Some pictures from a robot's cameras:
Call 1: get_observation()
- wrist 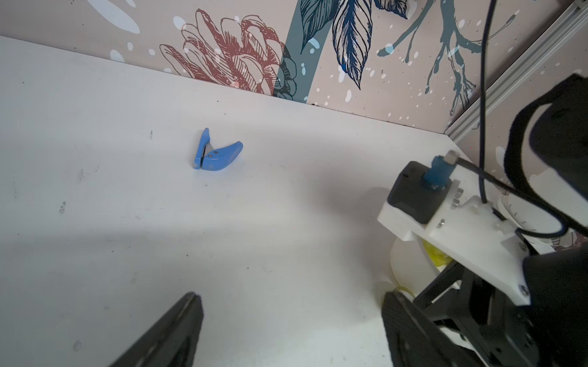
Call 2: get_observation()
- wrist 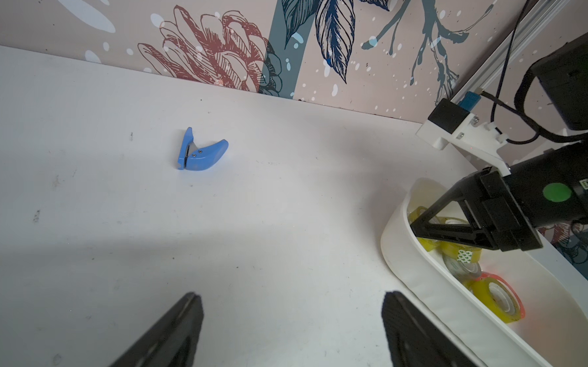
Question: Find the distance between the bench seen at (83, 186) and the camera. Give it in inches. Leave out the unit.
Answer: 9

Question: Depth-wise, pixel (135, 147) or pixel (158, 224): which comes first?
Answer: pixel (158, 224)

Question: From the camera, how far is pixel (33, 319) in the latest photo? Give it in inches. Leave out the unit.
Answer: 6

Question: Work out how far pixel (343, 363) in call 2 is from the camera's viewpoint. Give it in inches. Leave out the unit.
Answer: 8

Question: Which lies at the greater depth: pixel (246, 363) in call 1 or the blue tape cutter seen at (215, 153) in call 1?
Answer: blue tape cutter seen at (215, 153) in call 1

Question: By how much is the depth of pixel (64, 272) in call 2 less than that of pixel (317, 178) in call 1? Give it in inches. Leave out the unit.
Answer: 7

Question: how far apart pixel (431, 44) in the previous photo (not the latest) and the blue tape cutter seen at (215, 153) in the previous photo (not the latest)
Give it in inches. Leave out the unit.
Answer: 23

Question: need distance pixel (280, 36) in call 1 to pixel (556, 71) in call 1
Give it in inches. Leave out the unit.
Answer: 28

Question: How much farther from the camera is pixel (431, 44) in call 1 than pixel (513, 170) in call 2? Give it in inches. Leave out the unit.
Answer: 13

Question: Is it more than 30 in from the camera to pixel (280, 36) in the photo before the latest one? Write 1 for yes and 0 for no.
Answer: 0

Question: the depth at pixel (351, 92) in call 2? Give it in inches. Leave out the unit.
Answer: 23

